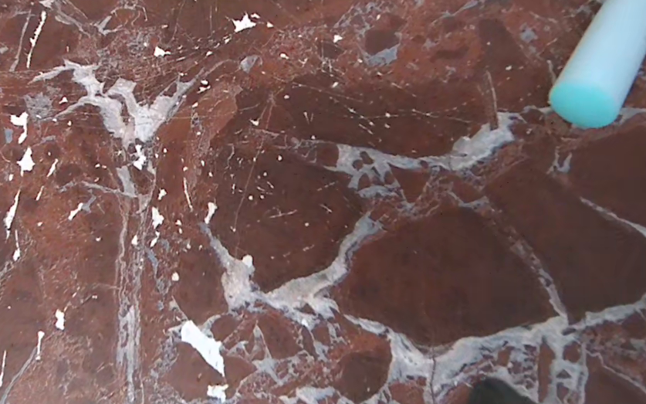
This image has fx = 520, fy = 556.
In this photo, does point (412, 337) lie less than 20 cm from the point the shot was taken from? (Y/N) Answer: N
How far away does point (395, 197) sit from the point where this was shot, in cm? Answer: 27.1 cm
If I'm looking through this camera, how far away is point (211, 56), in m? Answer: 0.277 m
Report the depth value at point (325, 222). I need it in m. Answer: 0.267 m
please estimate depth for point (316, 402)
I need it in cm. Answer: 25.6 cm
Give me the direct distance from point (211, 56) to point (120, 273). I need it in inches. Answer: 4.7 in
